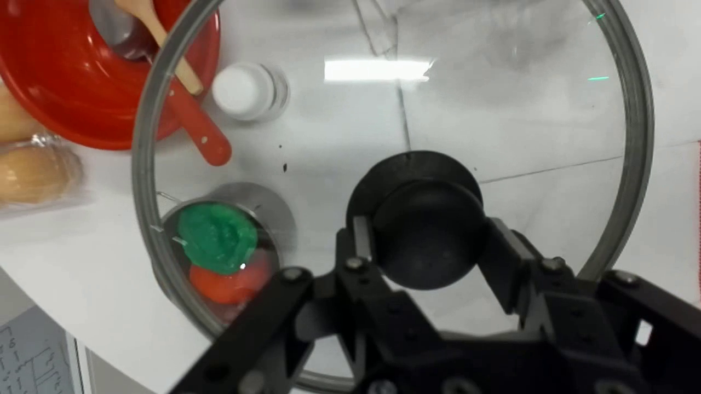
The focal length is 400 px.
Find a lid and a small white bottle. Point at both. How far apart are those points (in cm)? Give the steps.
Lid: at (497, 82), depth: about 30.5 cm
Small white bottle: at (249, 86), depth: about 25.9 cm
Offset across the image: about 17.7 cm
Depth offset = 30.5 - 25.9 = 4.6 cm
Distance = sqrt(offset across the image^2 + depth offset^2) = sqrt(17.7^2 + 4.6^2) = 18.3 cm
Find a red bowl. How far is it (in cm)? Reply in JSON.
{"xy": [74, 83], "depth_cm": 31.8}
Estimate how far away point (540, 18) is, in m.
0.293
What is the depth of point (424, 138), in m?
0.319
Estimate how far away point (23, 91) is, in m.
0.292
